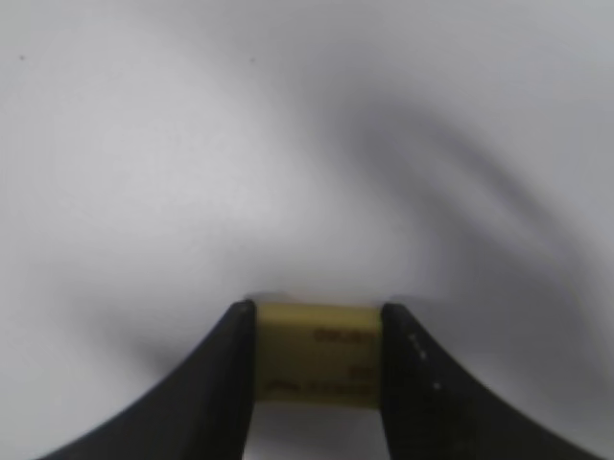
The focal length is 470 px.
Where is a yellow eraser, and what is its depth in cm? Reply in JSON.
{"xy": [318, 353], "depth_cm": 11.2}
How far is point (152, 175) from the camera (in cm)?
11.3
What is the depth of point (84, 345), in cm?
11.8
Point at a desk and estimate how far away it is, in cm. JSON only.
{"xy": [192, 145], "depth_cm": 11.2}
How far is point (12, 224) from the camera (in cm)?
11.5
